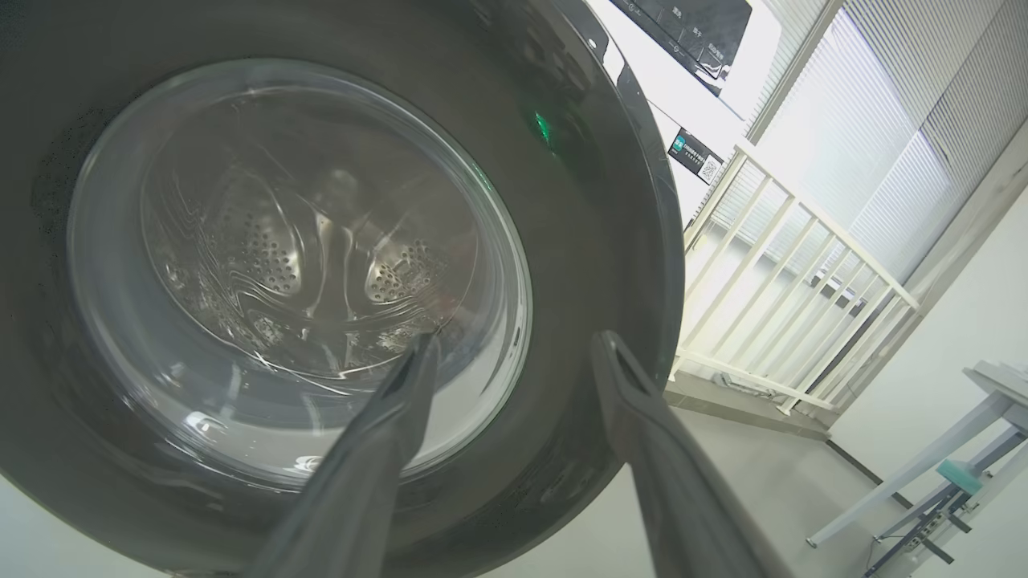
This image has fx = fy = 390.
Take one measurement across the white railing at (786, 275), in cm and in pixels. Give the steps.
Physical span: about 93.1 cm
Edge pixels: (709, 370), (832, 220)
Apparent span = sqrt((832 - 709)^2 + (370 - 220)^2) = 194 px
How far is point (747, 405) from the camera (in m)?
2.224
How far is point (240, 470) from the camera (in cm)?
33.2
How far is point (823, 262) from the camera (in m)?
2.015
